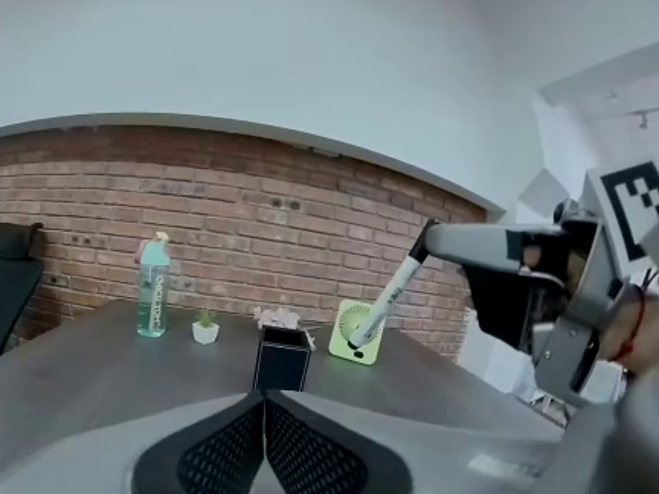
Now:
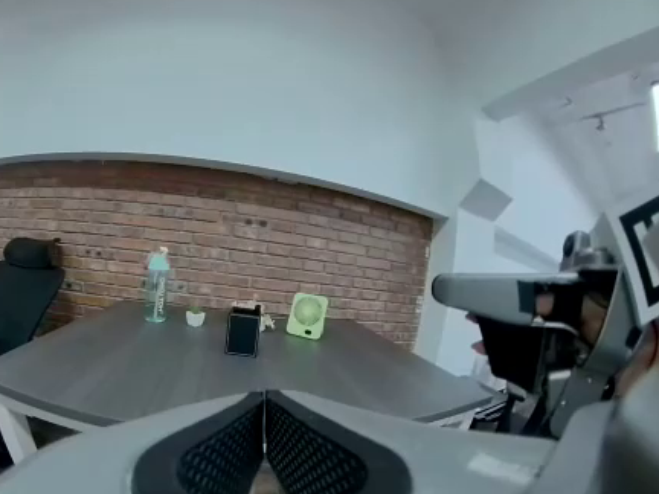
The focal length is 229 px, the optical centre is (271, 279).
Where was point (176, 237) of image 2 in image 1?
[182, 220]
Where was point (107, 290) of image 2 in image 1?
[97, 286]
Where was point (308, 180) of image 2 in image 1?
[355, 152]
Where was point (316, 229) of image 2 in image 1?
[360, 215]
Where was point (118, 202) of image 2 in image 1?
[111, 176]
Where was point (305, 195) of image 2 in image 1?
[348, 172]
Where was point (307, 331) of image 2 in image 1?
[357, 353]
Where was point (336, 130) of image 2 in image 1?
[387, 93]
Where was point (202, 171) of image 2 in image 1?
[217, 137]
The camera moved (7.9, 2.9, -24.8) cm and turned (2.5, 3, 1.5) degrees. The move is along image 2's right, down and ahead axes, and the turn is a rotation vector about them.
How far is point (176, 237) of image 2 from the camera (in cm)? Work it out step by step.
Match in image 1: (182, 220)
Lens distortion: small
Corrected for the turn = (182, 220) rotated by (-2.5, -3, -1.5) degrees = (167, 232)
Disparity in x = 167 - 176 = -9 px, too small to triangulate
Depth ≈ 105.8 cm
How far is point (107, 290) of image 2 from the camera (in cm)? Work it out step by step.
Match in image 1: (97, 286)
Lens distortion: too large to triangulate
Depth ≈ 101.5 cm
